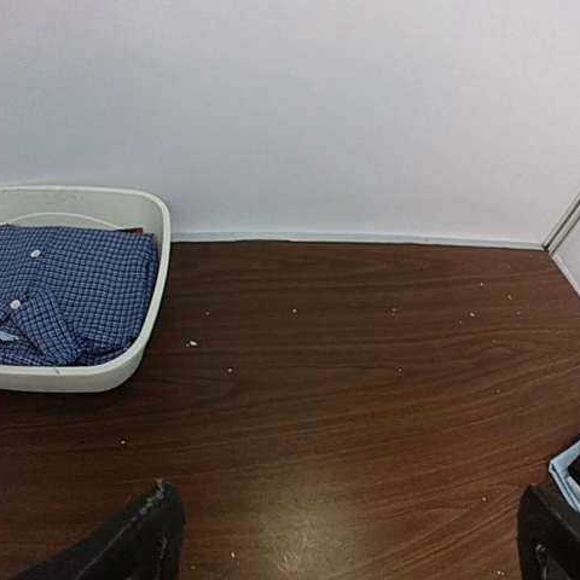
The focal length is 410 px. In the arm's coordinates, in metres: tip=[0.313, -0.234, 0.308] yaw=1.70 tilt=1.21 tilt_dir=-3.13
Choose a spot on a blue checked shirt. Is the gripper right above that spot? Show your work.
Blue checked shirt: at (53, 294)
Where the gripper would land: below the picture
Gap right in the picture ≈ -0.267 m
Gap up in the picture ≈ 0.233 m
Picture right, in the arm's axes = (cos(yaw), sin(yaw)) = (cos(1.70), sin(1.70)) = (-0.129, 0.992)
Picture up, in the arm's axes = (-sin(yaw), cos(yaw)) = (-0.992, -0.129)
Move = gap right · picture right + gap up · picture up = -0.267 · (-0.129, 0.992) + 0.233 · (-0.992, -0.129) = (-0.197, -0.295) m
Goal = tip + move = (0.313, -0.234) + (-0.197, -0.295) = (0.116, -0.529) m
Distance to move = √((-0.197)² + (-0.295)²) = 0.355 m
Lined up (within 0.02 m)? 0.355 ≥ 0.02, so no
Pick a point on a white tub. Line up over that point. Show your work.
White tub: at (149, 317)
Where the gripper would land: below the picture
Gap right in the picture ≈ -0.137 m
Gap up in the picture ≈ 0.210 m
Picture right, in the arm's axes = (cos(yaw), sin(yaw)) = (cos(1.70), sin(1.70)) = (-0.129, 0.992)
Picture up, in the arm's axes = (-sin(yaw), cos(yaw)) = (-0.992, -0.129)
Move = gap right · picture right + gap up · picture up = -0.137 · (-0.129, 0.992) + 0.210 · (-0.992, -0.129) = (-0.191, -0.163) m
Goal = tip + move = (0.313, -0.234) + (-0.191, -0.163) = (0.122, -0.397) m
Distance to move = √((-0.191)² + (-0.163)²) = 0.251 m
Lined up before moving (within 0.02 m)? 0.251 ≥ 0.02, so no
